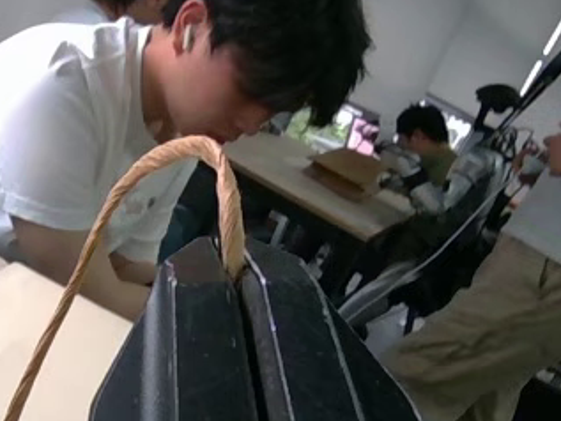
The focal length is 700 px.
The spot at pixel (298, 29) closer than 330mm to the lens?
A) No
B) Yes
A

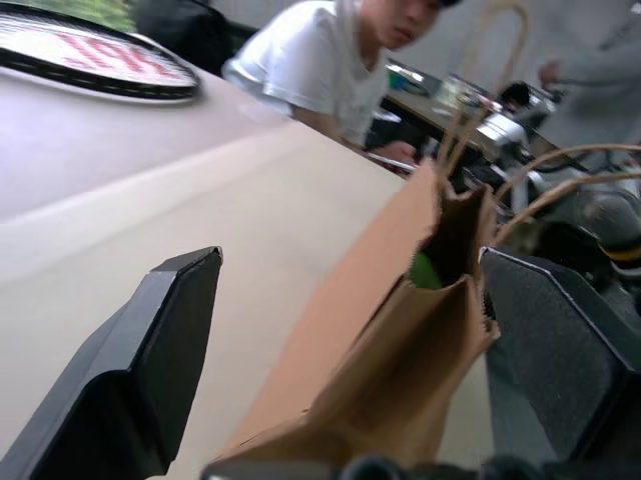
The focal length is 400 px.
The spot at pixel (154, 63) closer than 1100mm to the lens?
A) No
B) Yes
B

